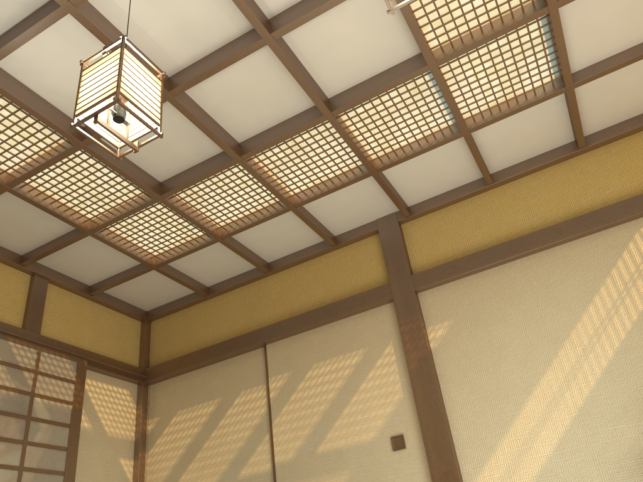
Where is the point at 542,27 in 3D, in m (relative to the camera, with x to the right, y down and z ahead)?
(1.34, -1.29, 3.36)

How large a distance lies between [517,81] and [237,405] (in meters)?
3.45

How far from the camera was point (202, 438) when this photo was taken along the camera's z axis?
4926 millimetres

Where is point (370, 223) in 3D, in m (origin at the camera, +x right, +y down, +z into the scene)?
(0.43, -0.15, 4.91)

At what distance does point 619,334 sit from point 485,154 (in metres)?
1.60

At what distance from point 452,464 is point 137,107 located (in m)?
3.04

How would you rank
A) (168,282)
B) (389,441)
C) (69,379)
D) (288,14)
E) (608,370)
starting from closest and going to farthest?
1. (288,14)
2. (608,370)
3. (389,441)
4. (69,379)
5. (168,282)

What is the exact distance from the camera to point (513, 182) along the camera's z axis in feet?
14.7

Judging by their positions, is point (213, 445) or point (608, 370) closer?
point (608, 370)

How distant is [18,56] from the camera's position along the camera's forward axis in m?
3.12

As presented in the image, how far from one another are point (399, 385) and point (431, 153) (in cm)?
178

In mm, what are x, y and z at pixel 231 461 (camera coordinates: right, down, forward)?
(-758, 1858, 4687)

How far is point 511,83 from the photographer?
366 centimetres

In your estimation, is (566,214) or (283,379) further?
(283,379)

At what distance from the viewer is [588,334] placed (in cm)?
374

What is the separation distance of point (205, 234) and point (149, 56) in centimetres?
177

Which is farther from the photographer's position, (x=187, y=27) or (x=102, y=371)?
(x=102, y=371)

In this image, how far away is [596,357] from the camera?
3.65 metres

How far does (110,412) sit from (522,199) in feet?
13.2

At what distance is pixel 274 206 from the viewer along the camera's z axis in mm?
4491

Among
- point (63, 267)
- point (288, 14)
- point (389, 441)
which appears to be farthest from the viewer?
point (63, 267)

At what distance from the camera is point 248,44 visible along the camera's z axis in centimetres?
311

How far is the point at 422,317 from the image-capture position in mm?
4345
